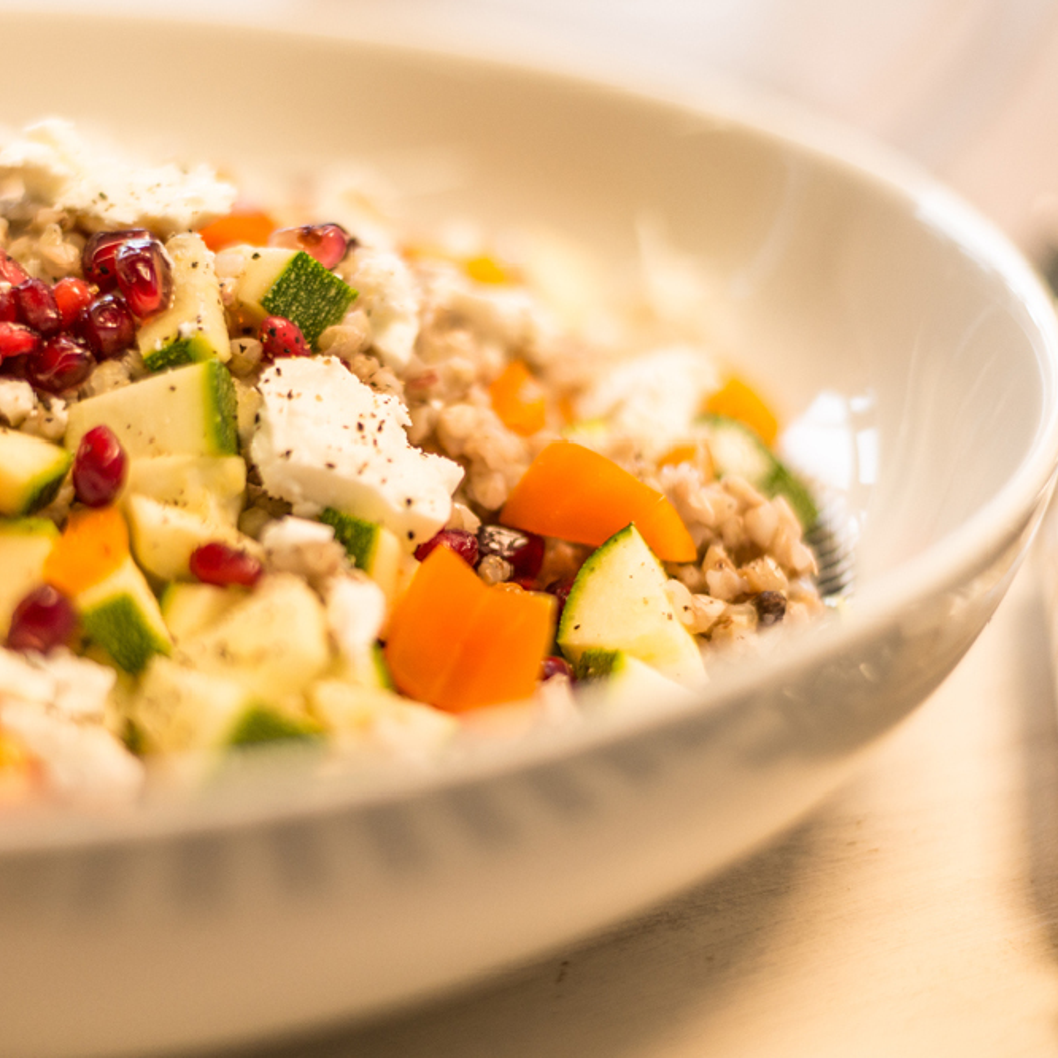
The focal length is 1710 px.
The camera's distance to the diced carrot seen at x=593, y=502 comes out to 22.0 centimetres.
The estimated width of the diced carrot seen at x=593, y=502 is 1.1 centimetres.
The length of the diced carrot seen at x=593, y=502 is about 2.4 centimetres.
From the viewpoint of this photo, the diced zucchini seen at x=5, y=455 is 19.7 centimetres away.
